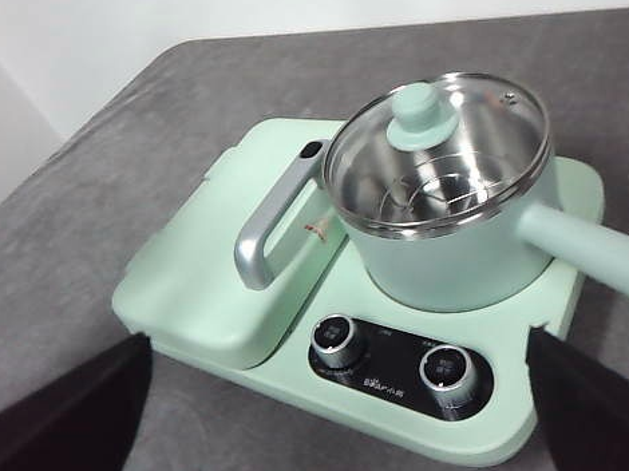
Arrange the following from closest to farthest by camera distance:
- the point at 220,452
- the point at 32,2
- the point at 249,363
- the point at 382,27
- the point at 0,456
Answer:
the point at 0,456, the point at 249,363, the point at 220,452, the point at 382,27, the point at 32,2

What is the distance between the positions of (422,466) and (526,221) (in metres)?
0.179

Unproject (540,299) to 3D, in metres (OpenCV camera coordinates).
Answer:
(0.150, 0.042, 0.399)

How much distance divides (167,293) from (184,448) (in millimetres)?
124

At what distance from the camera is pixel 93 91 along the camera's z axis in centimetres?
141.6

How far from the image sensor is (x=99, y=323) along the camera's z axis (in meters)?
0.641

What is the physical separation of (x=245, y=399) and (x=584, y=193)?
1.021ft

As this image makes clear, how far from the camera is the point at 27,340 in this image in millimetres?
666

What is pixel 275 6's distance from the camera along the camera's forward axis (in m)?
0.945

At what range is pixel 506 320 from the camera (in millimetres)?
397

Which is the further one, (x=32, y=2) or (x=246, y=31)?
(x=32, y=2)

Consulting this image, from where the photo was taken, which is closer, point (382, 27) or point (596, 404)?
point (596, 404)

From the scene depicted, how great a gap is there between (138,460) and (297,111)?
1.512ft

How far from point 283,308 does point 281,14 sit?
0.645m

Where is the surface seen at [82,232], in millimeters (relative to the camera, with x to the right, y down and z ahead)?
(-292, -5, 777)

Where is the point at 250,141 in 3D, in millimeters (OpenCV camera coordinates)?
(-64, -95, 606)

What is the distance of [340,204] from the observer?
40.1 cm

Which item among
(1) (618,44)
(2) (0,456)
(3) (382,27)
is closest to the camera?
(2) (0,456)

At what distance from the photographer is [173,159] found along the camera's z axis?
0.818m

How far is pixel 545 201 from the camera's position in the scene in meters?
0.375

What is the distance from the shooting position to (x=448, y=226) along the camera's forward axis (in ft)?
1.170

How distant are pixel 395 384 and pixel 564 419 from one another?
298mm
